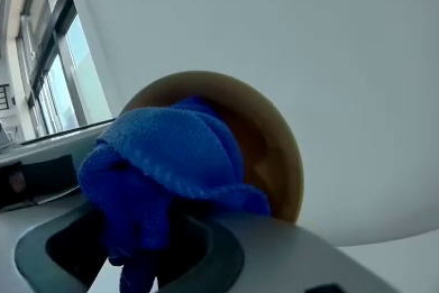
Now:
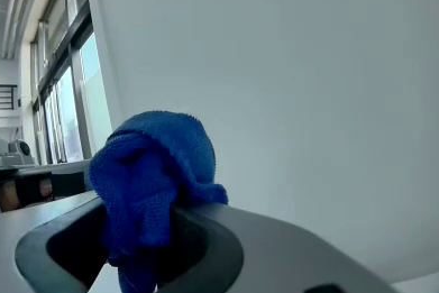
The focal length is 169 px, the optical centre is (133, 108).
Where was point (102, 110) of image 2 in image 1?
[97, 93]
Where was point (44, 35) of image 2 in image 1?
[27, 28]
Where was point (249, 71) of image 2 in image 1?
[249, 19]
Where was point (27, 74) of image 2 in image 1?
[17, 71]
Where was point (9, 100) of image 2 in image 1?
[3, 100]
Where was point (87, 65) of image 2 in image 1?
[75, 50]
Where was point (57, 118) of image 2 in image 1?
[53, 109]
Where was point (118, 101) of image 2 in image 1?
[112, 81]
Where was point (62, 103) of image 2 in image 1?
[56, 93]
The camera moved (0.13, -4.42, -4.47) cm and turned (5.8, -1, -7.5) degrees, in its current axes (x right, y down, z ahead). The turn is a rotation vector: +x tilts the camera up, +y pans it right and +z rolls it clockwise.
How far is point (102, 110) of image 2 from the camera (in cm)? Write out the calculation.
Same point in image 1: (97, 93)
Lens distortion: small
Corrected for the turn = (97, 93) rotated by (-5.8, 1, 7.5) degrees = (101, 106)
Shift in y = 106 - 110 = -4 px, too small to triangulate
Depth by eye ≈ 154.4 cm
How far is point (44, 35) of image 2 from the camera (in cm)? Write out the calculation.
Same point in image 1: (27, 28)
Lens distortion: too large to triangulate
Depth by eye ≈ 336.0 cm
